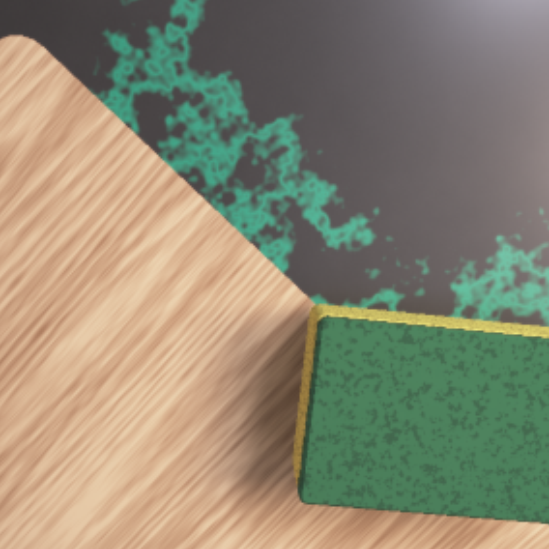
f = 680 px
> depth from camera for the surface at <200, 159>
Answer in inches. Roughly is fine. Answer in a sentence.
The picture puts the surface at <200, 159> at a depth of 9 inches.
> how far away is the surface at <200, 159> from the surface at <418, 455>
Answer in inches. Roughly is fine. Answer in a sentence.
Between the surface at <418, 455> and the surface at <200, 159>, the distance is 4 inches.
> need distance the surface at <72, 205> to the surface at <484, 397>
Answer in inches. Roughly is fine. Answer in a sentence.
The surface at <72, 205> and the surface at <484, 397> are 5 inches apart.
> Work out how far the surface at <418, 455> is from the camera's viewpoint. Answer in inches. Roughly is fine. Answer in a sentence.
The surface at <418, 455> appears at a camera distance of 8 inches.
> How much distance separates the camera from the sponge at <449, 416> (inches)? Roughly is fine. Answer in a sentence.
In camera coordinates, the sponge at <449, 416> has a depth of 8 inches.
> So is the surface at <72, 205> further from the camera than 4 inches, would you say?
yes
> From the camera, how far is the surface at <300, 343> (inches)? Roughly is fine. Answer in a sentence.
From the look of it, the surface at <300, 343> is 9 inches from the camera.
